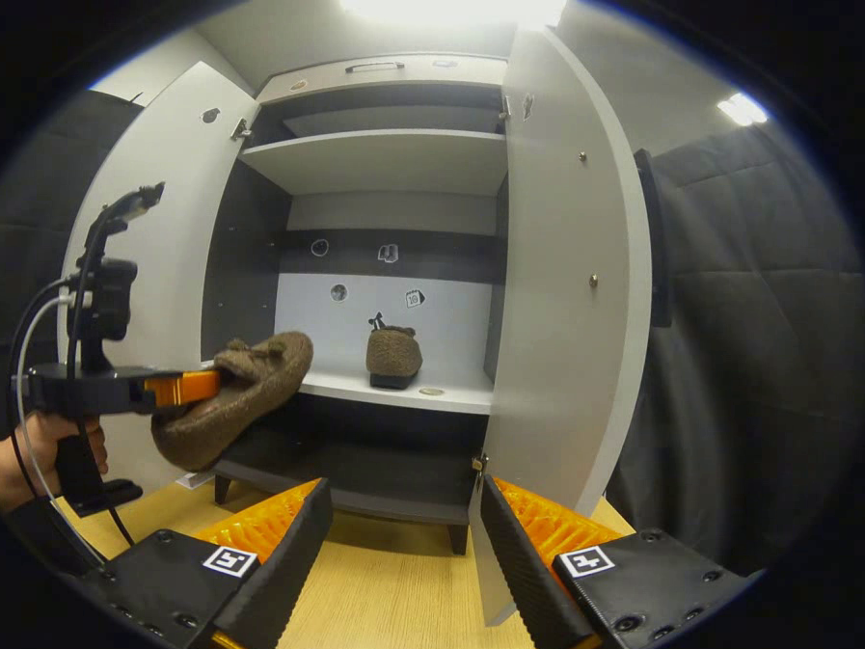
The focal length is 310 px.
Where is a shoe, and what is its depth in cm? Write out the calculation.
Pixel: (391, 358)
Opposite edges: (366, 349), (421, 355)
Span in pixels = sqrt((421 - 366)^2 + (355 - 349)^2) = 55 px
Real span: about 7.7 cm
Distance = focal length * real span / span in pixels = 310 * 7.7 / 55 = 43.4 cm
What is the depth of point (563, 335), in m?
0.191
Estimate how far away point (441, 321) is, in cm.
70.3
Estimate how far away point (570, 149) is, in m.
0.154
